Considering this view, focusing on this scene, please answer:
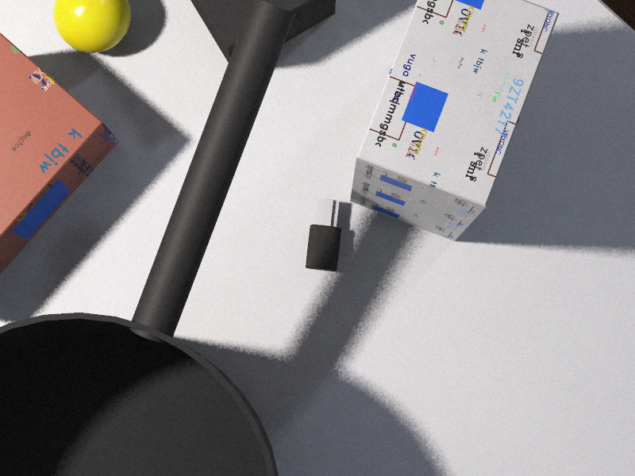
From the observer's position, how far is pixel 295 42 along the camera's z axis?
879 millimetres

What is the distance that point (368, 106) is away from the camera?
34.46 inches

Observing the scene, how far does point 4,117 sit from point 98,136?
0.050 meters

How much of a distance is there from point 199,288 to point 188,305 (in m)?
0.012

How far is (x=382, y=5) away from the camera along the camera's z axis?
881 mm

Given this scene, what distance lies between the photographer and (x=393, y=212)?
0.844 m

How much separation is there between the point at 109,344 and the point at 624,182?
0.303 meters

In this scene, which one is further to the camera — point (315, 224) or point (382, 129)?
point (315, 224)

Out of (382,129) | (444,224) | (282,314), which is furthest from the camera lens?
(282,314)

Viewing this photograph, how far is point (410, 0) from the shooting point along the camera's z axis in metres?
0.881

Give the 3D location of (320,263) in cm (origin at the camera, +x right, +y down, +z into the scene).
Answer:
(0.2, 1.4, 85.4)

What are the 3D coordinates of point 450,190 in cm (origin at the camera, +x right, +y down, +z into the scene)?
(6.0, -2.1, 70.0)

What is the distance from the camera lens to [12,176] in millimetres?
807

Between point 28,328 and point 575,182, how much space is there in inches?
12.45

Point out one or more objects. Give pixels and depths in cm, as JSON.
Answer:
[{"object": "box", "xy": [450, 110], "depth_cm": 70.3}]

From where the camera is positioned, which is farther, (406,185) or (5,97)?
(5,97)

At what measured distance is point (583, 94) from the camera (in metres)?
0.876

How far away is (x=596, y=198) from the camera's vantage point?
0.870 m
